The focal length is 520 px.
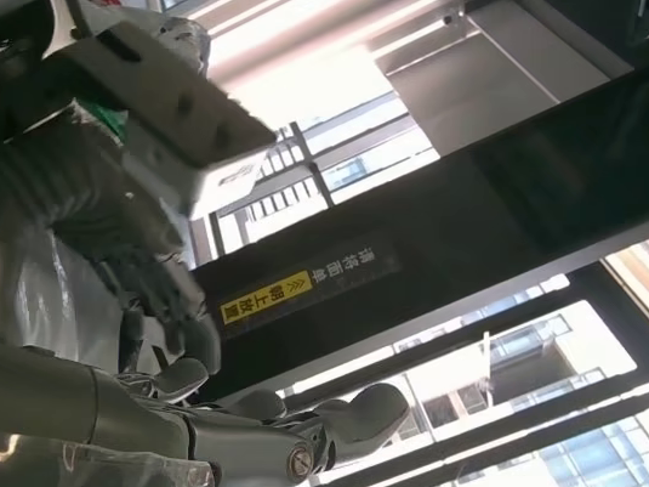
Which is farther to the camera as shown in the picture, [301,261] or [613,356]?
[613,356]

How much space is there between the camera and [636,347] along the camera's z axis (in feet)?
9.30

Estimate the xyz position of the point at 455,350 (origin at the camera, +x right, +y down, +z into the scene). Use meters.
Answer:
(0.780, 0.648, 3.232)

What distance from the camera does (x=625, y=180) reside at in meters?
0.47

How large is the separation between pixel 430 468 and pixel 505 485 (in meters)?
0.38

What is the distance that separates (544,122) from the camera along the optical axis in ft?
1.72

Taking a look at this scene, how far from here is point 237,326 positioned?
493 mm

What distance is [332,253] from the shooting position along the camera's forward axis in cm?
50.7

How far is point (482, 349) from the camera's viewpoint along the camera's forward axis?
125.70 inches

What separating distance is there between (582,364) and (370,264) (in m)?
2.86

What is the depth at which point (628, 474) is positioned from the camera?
2.60m

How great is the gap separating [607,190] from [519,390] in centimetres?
279.0

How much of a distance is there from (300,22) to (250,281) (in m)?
3.95

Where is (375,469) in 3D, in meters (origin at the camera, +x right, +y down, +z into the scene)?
(0.289, 1.298, 2.989)

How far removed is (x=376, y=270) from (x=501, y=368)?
2.86m

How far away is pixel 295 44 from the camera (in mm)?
4068

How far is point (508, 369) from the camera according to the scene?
3072 mm

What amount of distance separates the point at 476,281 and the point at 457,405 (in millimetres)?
2834

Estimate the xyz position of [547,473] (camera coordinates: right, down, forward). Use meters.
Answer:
(1.123, 1.165, 2.723)

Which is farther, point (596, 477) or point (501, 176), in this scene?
point (596, 477)

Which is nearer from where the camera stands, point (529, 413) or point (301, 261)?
point (301, 261)
